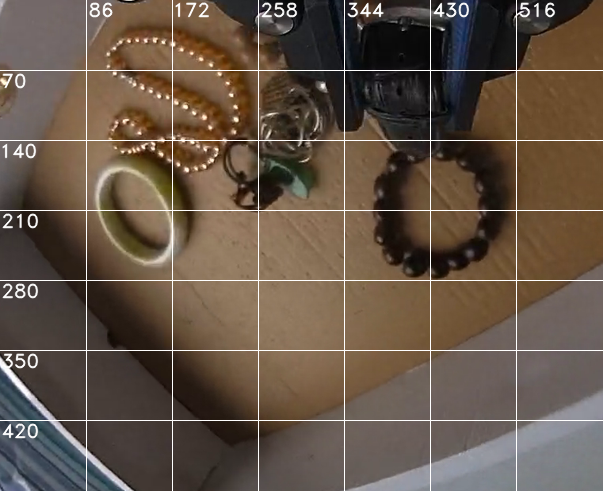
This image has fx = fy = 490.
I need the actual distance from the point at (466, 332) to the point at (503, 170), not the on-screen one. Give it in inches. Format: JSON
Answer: {"value_in": 4.1}
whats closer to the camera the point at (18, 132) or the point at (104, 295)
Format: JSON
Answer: {"value": "point at (18, 132)"}
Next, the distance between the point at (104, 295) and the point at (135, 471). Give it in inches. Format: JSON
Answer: {"value_in": 5.9}
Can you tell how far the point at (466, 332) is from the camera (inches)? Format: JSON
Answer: {"value_in": 10.8}
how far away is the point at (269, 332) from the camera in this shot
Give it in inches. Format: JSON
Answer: {"value_in": 13.3}
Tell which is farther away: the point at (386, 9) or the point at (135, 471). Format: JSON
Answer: {"value": "point at (135, 471)"}
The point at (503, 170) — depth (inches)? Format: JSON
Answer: {"value_in": 8.7}
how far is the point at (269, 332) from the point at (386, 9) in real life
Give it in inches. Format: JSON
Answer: {"value_in": 10.4}
